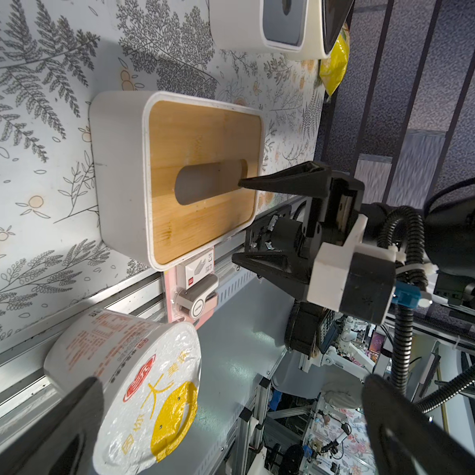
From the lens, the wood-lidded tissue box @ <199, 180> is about 229 mm away.
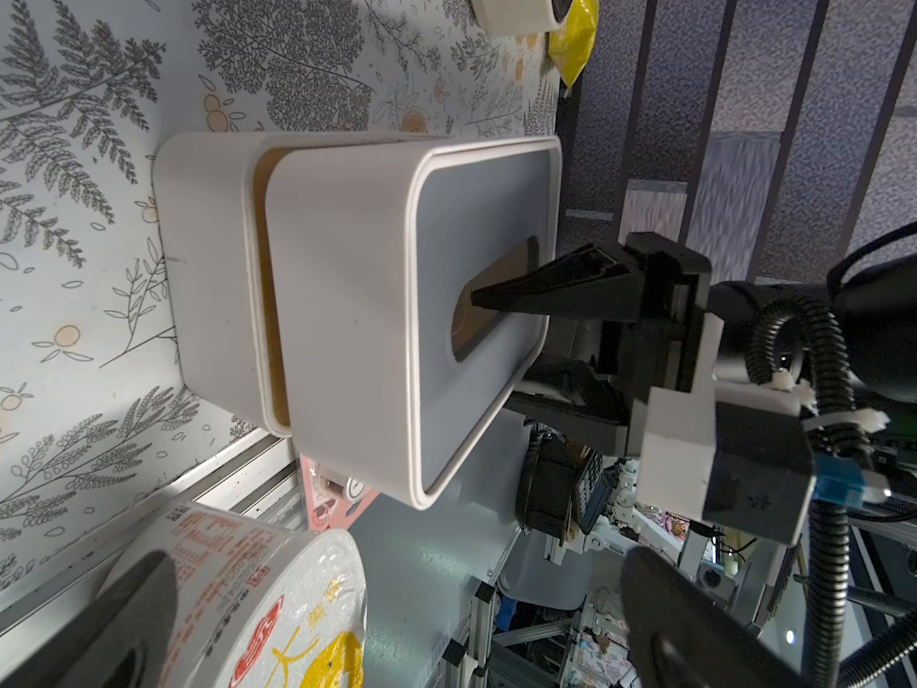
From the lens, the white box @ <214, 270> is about 185 mm away.
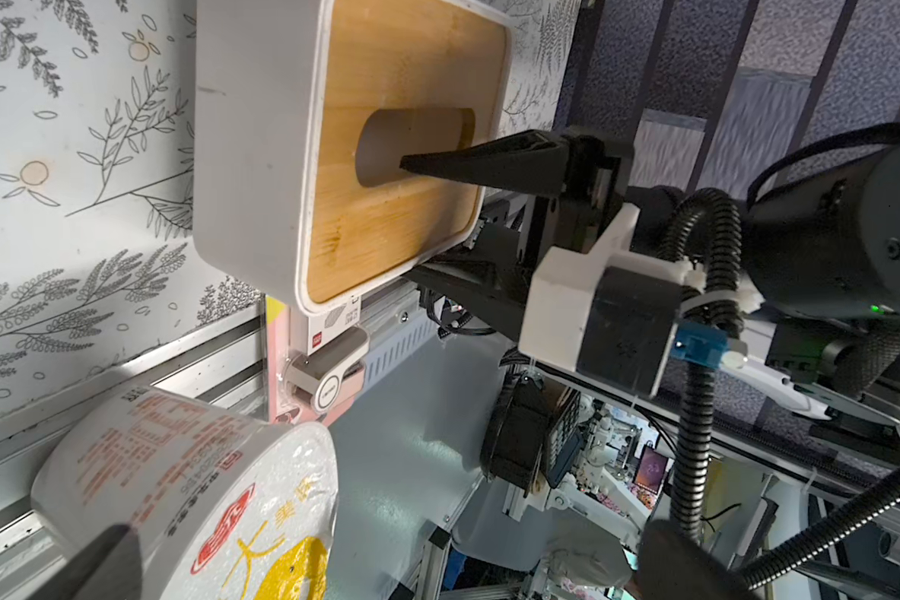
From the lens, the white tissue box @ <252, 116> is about 178 mm away.
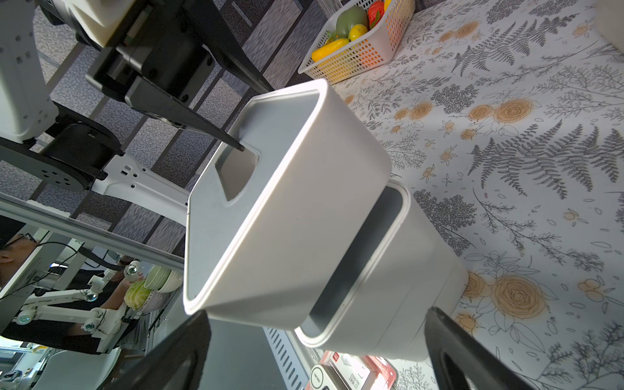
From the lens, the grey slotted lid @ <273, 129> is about 130 mm away.
